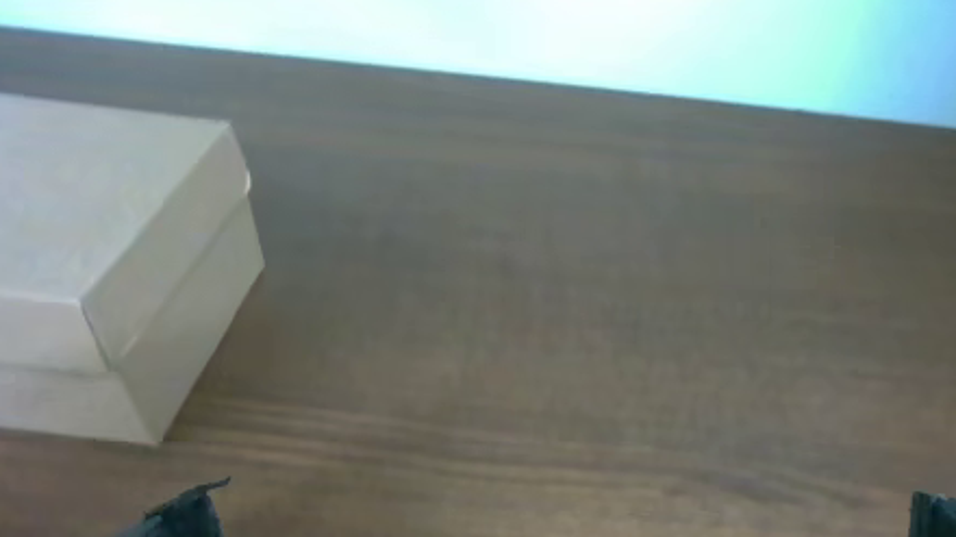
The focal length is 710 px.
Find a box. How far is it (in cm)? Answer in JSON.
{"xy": [74, 251], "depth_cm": 27.9}
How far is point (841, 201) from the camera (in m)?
0.56
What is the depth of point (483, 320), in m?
0.42
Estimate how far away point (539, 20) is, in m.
0.62
